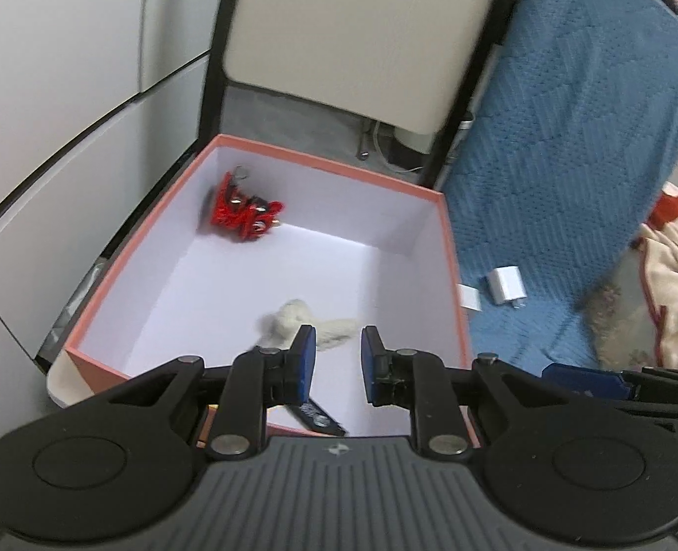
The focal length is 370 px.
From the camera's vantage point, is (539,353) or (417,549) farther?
(539,353)

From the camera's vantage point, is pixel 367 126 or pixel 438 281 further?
pixel 367 126

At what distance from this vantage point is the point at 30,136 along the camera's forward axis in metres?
0.27

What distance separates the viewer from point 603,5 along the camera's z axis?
0.893 feet

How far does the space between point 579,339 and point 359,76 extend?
0.52 metres

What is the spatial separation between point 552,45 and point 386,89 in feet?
0.72

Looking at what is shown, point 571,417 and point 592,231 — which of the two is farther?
point 592,231

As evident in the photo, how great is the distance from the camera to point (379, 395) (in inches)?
4.14

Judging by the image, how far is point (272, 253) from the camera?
474 millimetres

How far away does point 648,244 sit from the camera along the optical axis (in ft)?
1.50

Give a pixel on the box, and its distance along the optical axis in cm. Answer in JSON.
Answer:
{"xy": [451, 275], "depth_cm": 36.5}

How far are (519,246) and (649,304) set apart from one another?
0.801 feet

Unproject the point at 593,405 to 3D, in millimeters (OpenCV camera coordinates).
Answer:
(56, 30, 64)

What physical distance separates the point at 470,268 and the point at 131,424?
0.54 m

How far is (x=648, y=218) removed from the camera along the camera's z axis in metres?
0.49

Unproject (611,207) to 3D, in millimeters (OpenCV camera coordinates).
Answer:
(413, -96, 448)

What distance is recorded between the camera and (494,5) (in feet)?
1.04

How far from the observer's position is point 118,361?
11.78 inches
